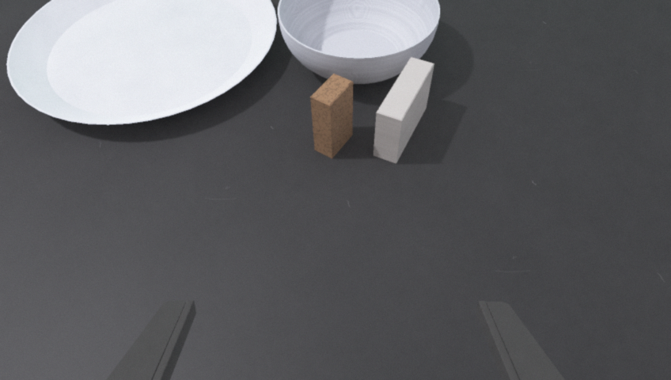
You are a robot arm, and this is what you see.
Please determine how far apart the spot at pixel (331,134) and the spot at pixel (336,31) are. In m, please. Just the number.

0.16

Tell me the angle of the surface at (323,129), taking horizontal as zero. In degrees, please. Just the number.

90

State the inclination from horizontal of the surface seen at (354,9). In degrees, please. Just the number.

45

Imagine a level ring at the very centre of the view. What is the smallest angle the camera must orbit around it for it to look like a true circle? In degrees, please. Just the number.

36

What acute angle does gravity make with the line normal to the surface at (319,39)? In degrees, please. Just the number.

34

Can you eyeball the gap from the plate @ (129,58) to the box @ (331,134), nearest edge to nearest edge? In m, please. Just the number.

0.09

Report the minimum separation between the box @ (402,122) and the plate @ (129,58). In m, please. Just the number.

0.13

